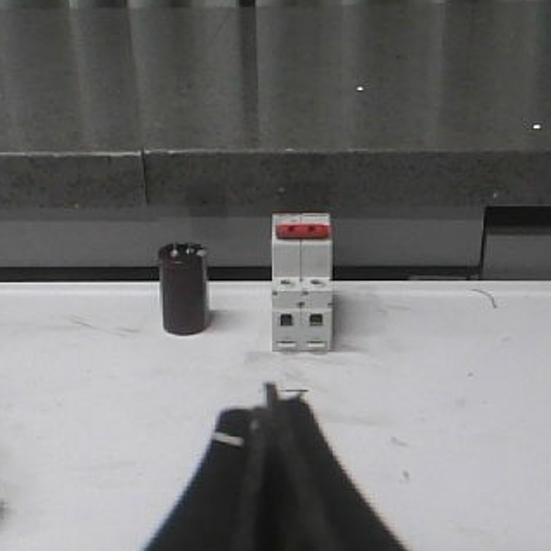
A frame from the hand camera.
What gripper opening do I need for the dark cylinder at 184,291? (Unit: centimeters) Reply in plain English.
The estimated width of the dark cylinder at 184,291 is 3.0 cm.
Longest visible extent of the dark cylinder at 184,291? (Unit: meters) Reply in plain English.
The true length of the dark cylinder at 184,291, not its pixel size, is 0.057 m.
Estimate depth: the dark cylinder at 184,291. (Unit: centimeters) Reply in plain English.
From the viewpoint of this photo, the dark cylinder at 184,291 is 51.7 cm away.
